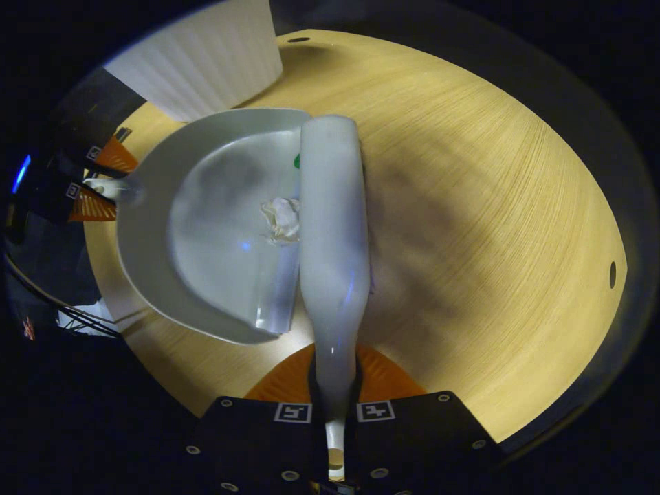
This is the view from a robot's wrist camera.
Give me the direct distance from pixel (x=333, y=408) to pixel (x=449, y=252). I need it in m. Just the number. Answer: 0.164
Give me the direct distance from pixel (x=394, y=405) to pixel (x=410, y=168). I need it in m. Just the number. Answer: 0.201
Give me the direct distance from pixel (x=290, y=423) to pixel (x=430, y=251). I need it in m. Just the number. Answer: 0.174
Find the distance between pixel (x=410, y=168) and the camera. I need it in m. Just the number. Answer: 0.188
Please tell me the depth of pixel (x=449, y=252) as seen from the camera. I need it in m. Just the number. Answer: 0.180
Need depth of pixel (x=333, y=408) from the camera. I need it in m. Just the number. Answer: 0.084
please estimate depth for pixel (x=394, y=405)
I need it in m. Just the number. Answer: 0.062
